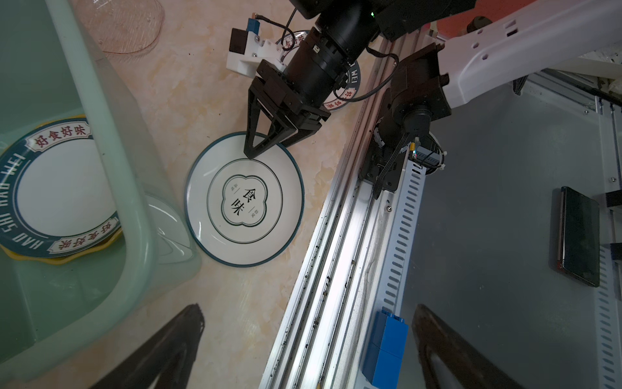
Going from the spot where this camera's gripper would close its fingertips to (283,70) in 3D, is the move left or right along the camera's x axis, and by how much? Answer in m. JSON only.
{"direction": "left", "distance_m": 0.024}

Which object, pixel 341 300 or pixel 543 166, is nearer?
pixel 341 300

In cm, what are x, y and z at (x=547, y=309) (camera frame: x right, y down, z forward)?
(39.8, 18.4, 35.9)

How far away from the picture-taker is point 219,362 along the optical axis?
0.924 ft

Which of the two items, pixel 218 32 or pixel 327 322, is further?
pixel 218 32

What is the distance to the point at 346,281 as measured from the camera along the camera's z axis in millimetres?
334

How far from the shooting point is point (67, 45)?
166 mm

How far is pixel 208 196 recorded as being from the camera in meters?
0.339

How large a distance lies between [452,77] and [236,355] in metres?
0.418

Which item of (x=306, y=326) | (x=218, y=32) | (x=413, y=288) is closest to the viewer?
(x=306, y=326)

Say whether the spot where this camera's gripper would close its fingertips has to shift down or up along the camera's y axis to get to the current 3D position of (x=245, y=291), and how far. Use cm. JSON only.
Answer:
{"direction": "down", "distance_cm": 8.4}

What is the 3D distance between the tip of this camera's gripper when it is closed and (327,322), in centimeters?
25.5

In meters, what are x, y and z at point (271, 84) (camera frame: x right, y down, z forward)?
(-0.036, -0.102, 0.225)

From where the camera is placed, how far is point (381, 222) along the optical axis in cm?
36.3

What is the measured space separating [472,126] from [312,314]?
463 millimetres

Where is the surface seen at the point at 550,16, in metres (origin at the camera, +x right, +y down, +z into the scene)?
(0.227, -0.150, 0.202)

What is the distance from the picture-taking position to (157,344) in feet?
0.227

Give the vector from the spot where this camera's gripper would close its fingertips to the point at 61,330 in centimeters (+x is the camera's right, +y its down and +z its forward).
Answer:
(-13.2, 2.1, 2.4)

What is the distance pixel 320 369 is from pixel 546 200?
0.506 m

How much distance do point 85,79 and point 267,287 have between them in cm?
28.0

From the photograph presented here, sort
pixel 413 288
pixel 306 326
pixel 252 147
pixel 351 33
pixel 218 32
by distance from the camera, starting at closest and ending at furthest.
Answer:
pixel 351 33 < pixel 252 147 < pixel 306 326 < pixel 413 288 < pixel 218 32

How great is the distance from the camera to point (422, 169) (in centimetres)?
40.5

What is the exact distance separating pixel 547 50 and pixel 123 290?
0.401 meters

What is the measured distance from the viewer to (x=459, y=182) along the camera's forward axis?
40.6 centimetres

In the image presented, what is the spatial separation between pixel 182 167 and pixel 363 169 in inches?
11.79

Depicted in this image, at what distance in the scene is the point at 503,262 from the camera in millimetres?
373

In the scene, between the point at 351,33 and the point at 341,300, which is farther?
the point at 341,300
